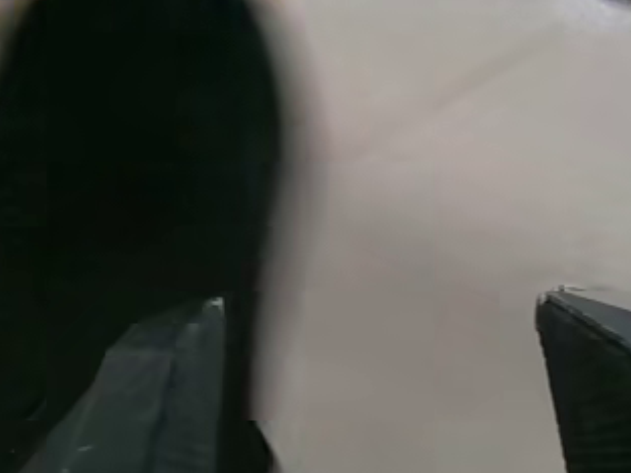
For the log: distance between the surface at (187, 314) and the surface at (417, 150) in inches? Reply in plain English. Just about 9.4 inches.
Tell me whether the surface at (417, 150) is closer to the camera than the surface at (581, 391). No
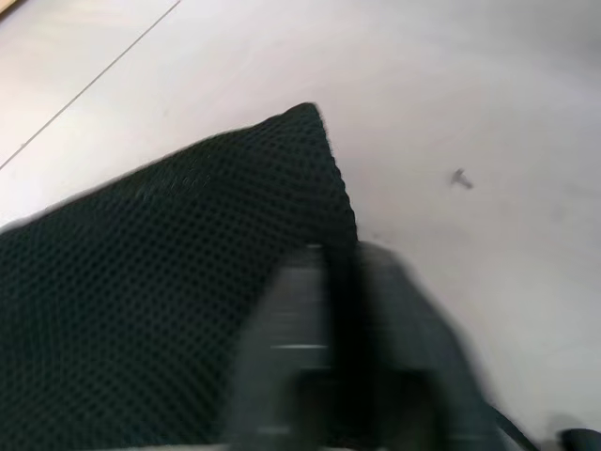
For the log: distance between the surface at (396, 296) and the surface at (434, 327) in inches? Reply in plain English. Just about 0.3 inches.
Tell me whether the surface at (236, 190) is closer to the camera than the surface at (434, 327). No
